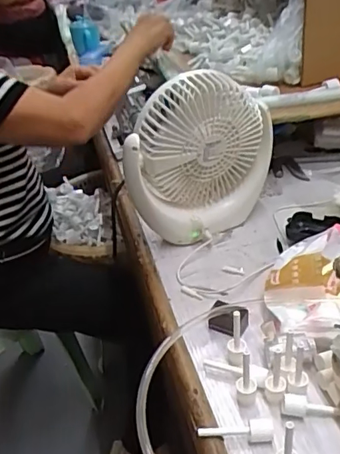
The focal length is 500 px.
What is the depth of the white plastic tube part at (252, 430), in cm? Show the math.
Edge pixels: (196, 435), (273, 429)
True span ≈ 6.7 cm
Span in the image = √((273 - 196)² + (435 - 429)²) = 77 px
Distance = focal length · true span / span in the image = 500 · 6.7 / 77 = 43.5 cm
